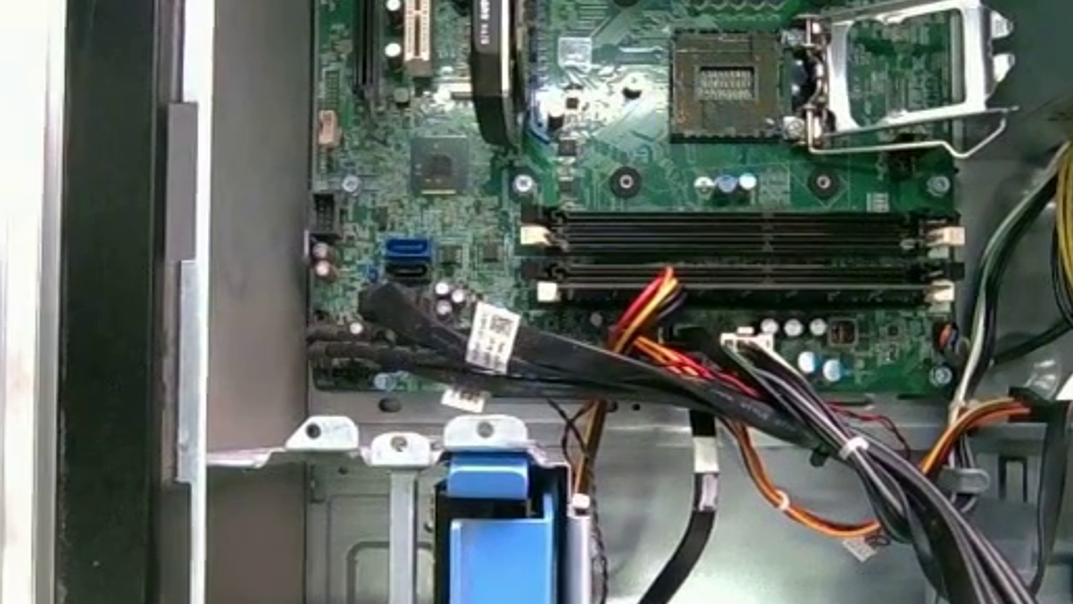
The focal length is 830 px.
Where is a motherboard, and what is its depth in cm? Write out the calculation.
Pixel: (571, 82)
Edges: (315, 144), (915, 144)
Size in the image = 915 − 315 = 600 px
Actual size ≈ 22.4 cm
Depth = focal length × actual size ÷ size in the image = 830 × 22.4 ÷ 600 = 31.0 cm
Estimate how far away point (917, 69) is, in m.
0.309
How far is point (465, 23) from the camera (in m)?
0.316
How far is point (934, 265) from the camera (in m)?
0.294
